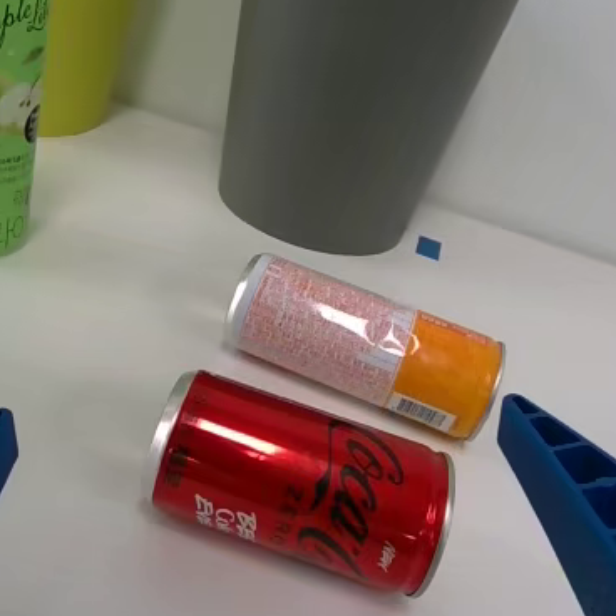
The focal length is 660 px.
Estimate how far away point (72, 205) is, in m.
0.454
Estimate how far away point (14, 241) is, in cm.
37.9
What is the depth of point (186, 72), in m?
0.642
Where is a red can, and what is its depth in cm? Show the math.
Location: (303, 484)
Opposite edges: (154, 434), (447, 533)
Apparent size = sqrt((447 - 154)^2 + (533 - 434)^2) = 309 px
Real size: about 10.5 cm
Distance = focal length * real size / apparent size = 660 * 10.5 / 309 = 22.4 cm
